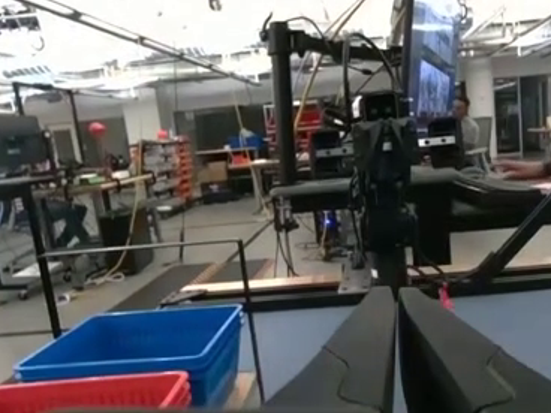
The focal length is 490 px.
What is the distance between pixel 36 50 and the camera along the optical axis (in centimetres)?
508.4

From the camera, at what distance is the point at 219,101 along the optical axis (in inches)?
192.25

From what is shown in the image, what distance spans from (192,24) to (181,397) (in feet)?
15.663

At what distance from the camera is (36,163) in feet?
15.726

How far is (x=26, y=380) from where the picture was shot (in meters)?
0.412

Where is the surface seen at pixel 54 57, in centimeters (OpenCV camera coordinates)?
(-208.6, -142.8, 507.6)

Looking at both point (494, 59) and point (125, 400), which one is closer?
point (125, 400)

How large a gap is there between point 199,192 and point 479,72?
2.853m

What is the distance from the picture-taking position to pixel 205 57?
478.0 centimetres

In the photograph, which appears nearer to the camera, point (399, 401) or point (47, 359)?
point (399, 401)

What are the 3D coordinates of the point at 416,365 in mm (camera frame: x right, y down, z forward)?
(24, 27, 80)

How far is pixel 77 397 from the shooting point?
36.3 centimetres

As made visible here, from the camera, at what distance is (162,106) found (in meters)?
5.038

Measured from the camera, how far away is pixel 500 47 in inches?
157.21

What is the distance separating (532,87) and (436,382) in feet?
14.937

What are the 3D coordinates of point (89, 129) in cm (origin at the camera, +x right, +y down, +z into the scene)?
(-177.5, -74.4, 506.3)

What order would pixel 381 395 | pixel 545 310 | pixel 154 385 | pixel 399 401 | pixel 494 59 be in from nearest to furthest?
pixel 381 395, pixel 399 401, pixel 154 385, pixel 545 310, pixel 494 59

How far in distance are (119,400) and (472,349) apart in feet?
1.114

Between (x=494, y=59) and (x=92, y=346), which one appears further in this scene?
(x=494, y=59)

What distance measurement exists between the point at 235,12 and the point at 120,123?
1.602 meters

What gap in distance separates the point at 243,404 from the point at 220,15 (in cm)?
464.9

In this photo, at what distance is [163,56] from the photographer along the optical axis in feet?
16.204

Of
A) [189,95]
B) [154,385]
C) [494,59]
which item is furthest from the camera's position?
[189,95]
